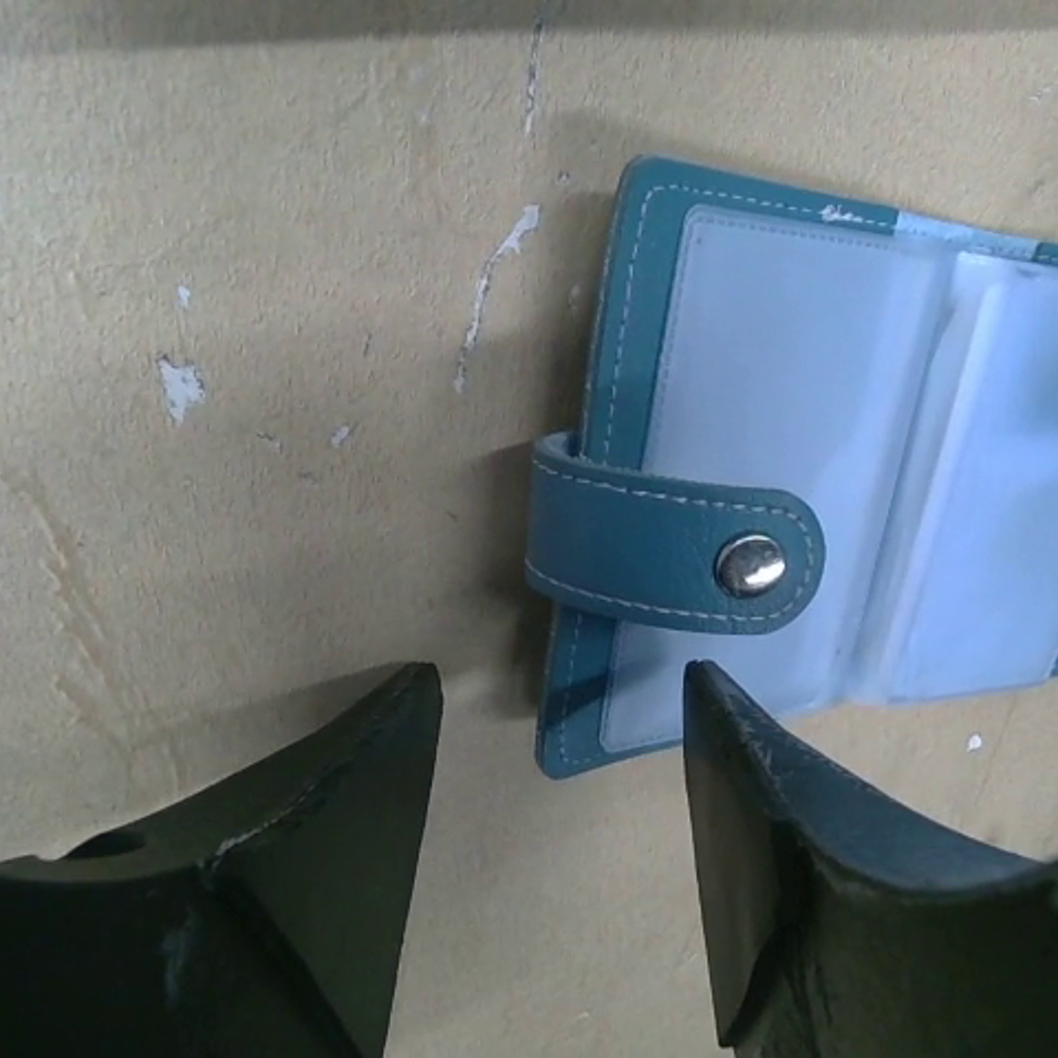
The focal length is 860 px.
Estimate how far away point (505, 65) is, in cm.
12.0
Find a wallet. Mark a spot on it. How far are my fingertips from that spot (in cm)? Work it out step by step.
Where the fingertips would meet: at (558, 681), depth ≈ 14.8 cm
Wallet: at (847, 479), depth ≈ 16.2 cm
Ahead = object depth − fingertip depth = 16.2 − 14.8 = 1.4 cm
Right of the fingertips ≈ 5.4 cm
Down from the fingertips ≈ -3.6 cm
Distance = √(ahead² + right² + down²) = √(1.4² + 5.4² + (-3.6)²) = 6.6 cm
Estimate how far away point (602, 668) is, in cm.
14.9
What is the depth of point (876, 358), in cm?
15.4
